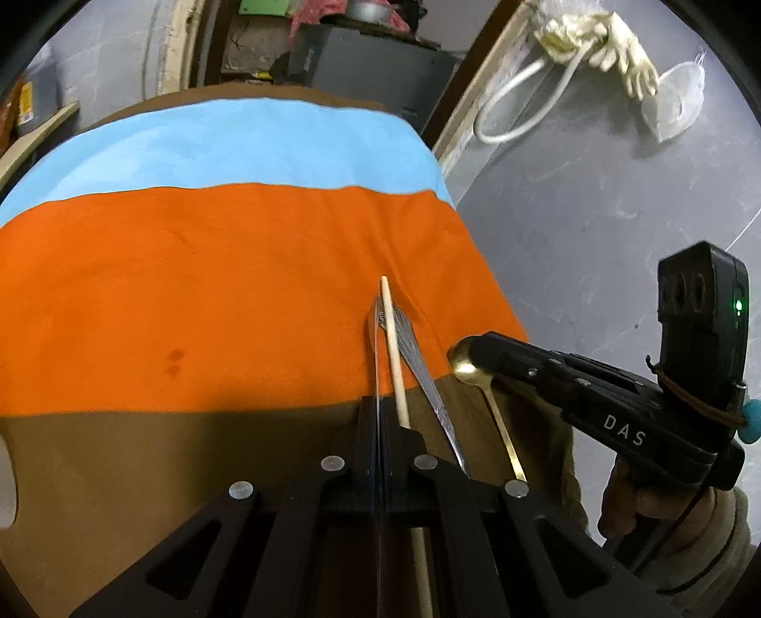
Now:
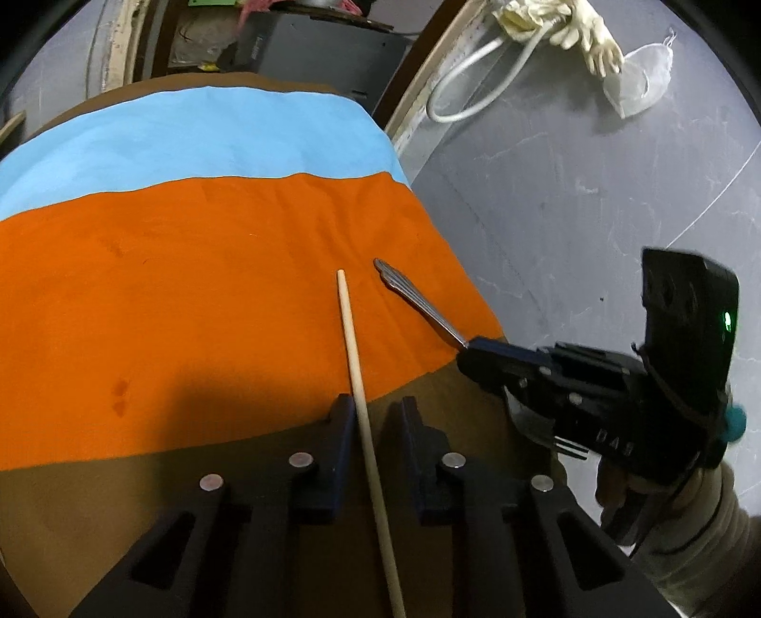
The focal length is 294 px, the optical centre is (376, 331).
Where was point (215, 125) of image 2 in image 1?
[272, 136]
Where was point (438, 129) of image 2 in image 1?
[486, 149]
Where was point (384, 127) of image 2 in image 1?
[432, 146]
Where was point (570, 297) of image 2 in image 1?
[607, 323]
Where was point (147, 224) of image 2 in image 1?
[208, 220]
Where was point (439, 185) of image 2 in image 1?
[485, 204]
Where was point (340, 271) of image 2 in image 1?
[384, 278]
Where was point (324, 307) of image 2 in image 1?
[365, 308]
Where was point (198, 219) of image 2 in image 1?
[255, 220]
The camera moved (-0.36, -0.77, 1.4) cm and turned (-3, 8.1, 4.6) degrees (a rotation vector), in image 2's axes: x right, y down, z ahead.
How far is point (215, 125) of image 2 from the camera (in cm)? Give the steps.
In image 1: (272, 136)
Lens distortion: too large to triangulate
Estimated depth ≈ 16.1 cm
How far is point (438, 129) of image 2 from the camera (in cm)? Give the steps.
In image 1: (486, 149)
Lens distortion: too large to triangulate
Estimated depth ≈ 65.2 cm
